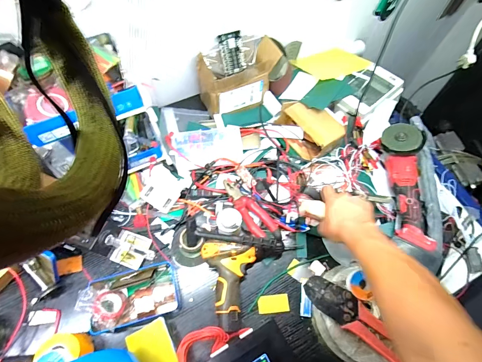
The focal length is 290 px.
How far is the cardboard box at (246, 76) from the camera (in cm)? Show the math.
Edges: (197, 78), (283, 55)
Actual size across the line of sight ≈ 23.8 cm
Apparent size = √((283 - 197)² + (78 - 55)²) = 89 px
Depth = focal length × actual size / apparent size = 290 × 23.8 / 89 = 77.6 cm
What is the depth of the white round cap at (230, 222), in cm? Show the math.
Edges: (215, 221), (242, 221)
Actual size across the line of sight ≈ 5.9 cm
Apparent size = 242 - 215 = 27 px
Depth = focal length × actual size / apparent size = 290 × 5.9 / 27 = 63.4 cm
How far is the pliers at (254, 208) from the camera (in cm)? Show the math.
Edges: (223, 181), (280, 238)
Actual size across the line of sight ≈ 19.1 cm
Apparent size = √((280 - 223)² + (238 - 181)²) = 81 px
Depth = focal length × actual size / apparent size = 290 × 19.1 / 81 = 68.4 cm
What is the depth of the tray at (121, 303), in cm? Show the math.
Edges: (76, 310), (178, 280)
Actual size across the line of sight ≈ 22.0 cm
Apparent size = √((178 - 76)² + (310 - 280)²) = 106 px
Depth = focal length × actual size / apparent size = 290 × 22.0 / 106 = 60.2 cm
